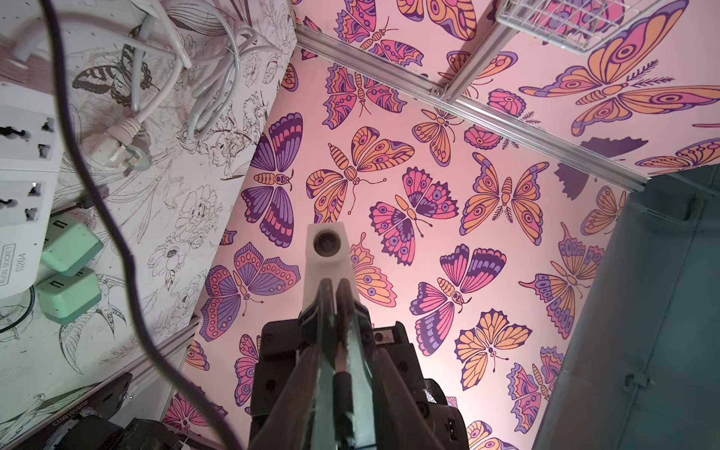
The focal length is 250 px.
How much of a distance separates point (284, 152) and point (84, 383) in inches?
20.72

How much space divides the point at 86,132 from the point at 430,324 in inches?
27.73

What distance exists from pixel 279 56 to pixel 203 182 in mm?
314

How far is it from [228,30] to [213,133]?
155 mm

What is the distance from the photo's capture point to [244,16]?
1.327 ft

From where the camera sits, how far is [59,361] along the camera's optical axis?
308 millimetres

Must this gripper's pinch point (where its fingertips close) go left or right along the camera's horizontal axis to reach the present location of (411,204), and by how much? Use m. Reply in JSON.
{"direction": "right", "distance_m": 0.162}

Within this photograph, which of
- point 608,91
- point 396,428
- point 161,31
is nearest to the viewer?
point 396,428

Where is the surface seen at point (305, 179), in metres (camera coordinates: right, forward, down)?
(-0.111, 0.652, -0.099)

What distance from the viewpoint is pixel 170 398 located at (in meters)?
0.648

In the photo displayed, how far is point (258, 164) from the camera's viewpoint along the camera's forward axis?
0.652m

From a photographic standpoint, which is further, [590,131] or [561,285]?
[561,285]

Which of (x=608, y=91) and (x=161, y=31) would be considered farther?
(x=608, y=91)

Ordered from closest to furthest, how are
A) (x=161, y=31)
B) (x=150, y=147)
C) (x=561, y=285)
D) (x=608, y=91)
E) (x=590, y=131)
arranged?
(x=161, y=31)
(x=150, y=147)
(x=608, y=91)
(x=590, y=131)
(x=561, y=285)

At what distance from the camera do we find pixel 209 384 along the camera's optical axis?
653 millimetres

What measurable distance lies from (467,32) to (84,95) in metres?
0.557

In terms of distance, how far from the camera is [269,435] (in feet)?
0.197

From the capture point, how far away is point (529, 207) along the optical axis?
652mm

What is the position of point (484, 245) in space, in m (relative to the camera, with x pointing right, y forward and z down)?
(0.353, 0.652, 0.059)

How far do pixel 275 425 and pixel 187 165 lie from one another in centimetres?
43.4

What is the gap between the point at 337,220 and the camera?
65.1 centimetres

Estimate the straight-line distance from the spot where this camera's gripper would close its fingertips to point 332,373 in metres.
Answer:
0.014

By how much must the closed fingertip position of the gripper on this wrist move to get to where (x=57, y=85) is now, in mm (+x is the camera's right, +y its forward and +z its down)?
(-236, 109, -154)

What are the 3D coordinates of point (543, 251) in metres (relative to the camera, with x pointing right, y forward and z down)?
(0.507, 0.654, 0.076)

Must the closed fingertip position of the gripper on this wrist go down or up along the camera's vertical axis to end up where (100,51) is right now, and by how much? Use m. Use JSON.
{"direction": "up", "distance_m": 0.197}

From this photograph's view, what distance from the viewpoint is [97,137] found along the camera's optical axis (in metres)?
0.245

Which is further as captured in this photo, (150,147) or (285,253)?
(285,253)
